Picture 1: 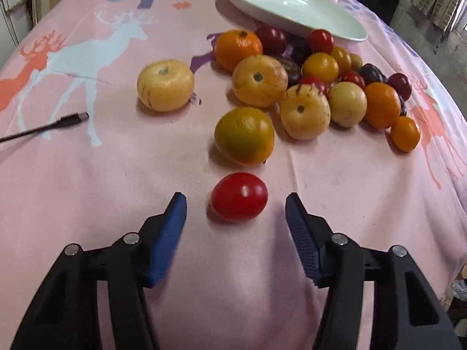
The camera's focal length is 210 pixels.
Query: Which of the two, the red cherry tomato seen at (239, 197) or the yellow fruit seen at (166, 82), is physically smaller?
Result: the red cherry tomato
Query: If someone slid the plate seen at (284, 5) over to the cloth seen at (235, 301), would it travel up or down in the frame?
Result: down
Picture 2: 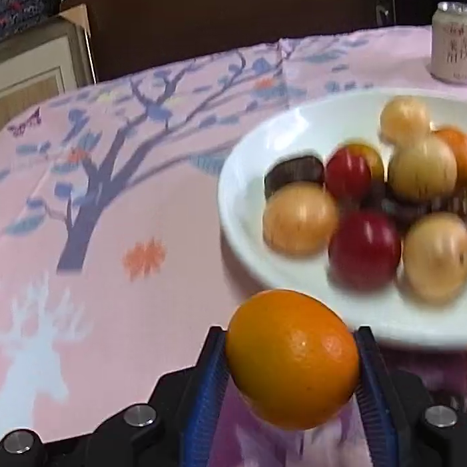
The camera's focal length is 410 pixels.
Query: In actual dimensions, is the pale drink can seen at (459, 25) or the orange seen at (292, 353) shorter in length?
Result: the orange
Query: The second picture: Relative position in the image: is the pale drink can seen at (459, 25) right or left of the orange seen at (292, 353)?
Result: right
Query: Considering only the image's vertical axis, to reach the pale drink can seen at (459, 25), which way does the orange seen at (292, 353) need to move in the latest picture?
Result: up
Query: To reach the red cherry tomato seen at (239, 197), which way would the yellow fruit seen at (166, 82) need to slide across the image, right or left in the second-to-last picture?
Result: right
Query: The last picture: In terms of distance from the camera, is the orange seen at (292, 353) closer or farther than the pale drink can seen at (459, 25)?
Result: closer
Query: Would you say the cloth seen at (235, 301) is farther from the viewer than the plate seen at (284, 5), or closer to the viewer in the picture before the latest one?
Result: closer
